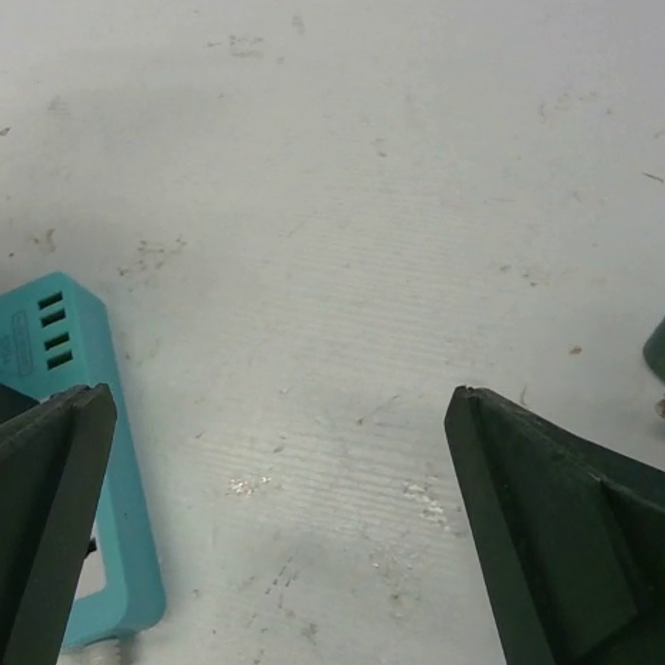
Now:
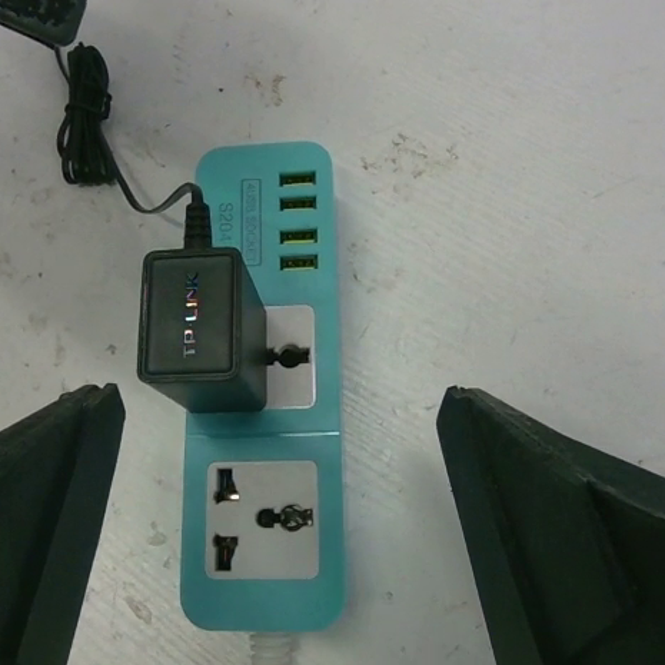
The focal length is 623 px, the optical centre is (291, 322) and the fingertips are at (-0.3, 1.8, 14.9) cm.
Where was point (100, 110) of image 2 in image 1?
out of view
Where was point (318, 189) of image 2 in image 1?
[65, 303]
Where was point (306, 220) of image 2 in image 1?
[61, 328]
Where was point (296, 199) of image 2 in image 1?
[53, 315]
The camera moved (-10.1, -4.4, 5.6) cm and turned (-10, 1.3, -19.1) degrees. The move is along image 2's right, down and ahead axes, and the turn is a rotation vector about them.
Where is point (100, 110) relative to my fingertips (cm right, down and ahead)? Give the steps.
Same point in image 1: out of view, so can't triangulate
Depth ≈ 25.9 cm
Right of the camera = (x − centre x) × depth ÷ focal length = (100 − 291) × 25.9 ÷ 623 = -7.9 cm
Down from the camera = (y − centre y) × depth ÷ focal length = (110 − 322) × 25.9 ÷ 623 = -8.8 cm
From the fingertips = (right, down, depth) − fingertips = (-7.9, -8.8, 25.9) − (-0.3, 1.8, 14.9) = (-7.6, -10.6, 11.0) cm
Would the fingertips close on that exact spot? no
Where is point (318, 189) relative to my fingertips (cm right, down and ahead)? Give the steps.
Same point in image 1: (65, 303)
Lens distortion: small
Corrected for the turn = (65, 303) rotated by (10, -1.3, 19.1) degrees = (80, 115)
Shift in x = 80 − 318 = -238 px
Pixels from centre = 80 − 291 = -211 px
Depth = (focal length × move right − pixels from centre × move ahead) ÷ shift = (623 × (-10.1) − (-211) × 5.6) ÷ (-238) = (-6292.3 − (-1181.6)) ÷ (-238) = -5110.7 ÷ (-238) = 21.5 cm
Right of the camera = (x − centre x) × depth ÷ focal length = (318 − 291) × 21.5 ÷ 623 = 0.9 cm
Down from the camera = (y − centre y) × depth ÷ focal length = (189 − 322) × 21.5 ÷ 623 = -4.6 cm
From the fingertips = (right, down, depth) − fingertips = (0.9, -4.6, 21.5) − (-0.3, 1.8, 14.9) = (1.2, -6.4, 6.6) cm
Would the fingertips close on that exact spot? no
